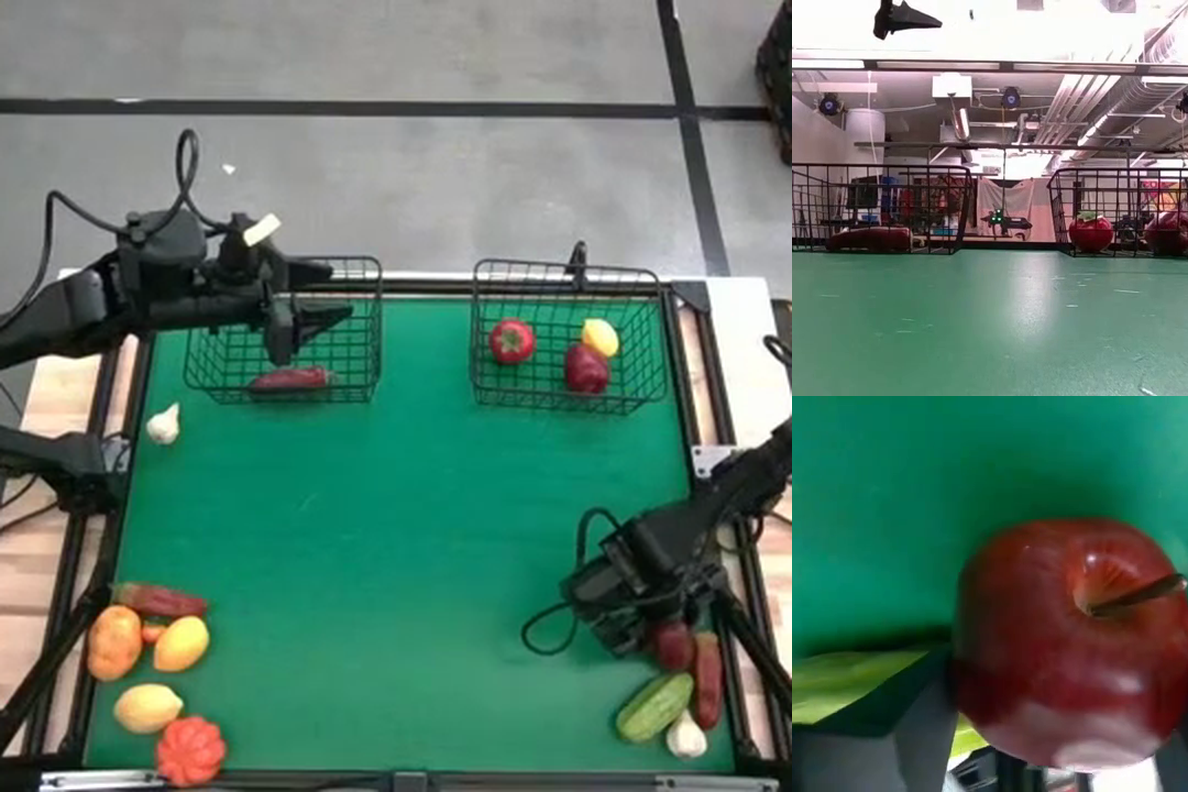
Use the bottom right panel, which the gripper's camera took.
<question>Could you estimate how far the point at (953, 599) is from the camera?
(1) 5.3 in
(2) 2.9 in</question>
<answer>1</answer>
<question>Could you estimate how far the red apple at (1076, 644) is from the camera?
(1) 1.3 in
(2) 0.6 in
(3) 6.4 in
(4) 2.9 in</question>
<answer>4</answer>
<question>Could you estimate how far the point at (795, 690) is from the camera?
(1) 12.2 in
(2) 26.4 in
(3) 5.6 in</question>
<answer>3</answer>
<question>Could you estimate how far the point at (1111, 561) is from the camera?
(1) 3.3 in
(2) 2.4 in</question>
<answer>1</answer>
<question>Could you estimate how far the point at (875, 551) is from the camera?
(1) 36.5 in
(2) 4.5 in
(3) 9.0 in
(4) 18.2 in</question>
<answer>2</answer>
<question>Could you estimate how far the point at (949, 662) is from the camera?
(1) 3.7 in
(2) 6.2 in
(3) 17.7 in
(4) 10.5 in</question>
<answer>1</answer>
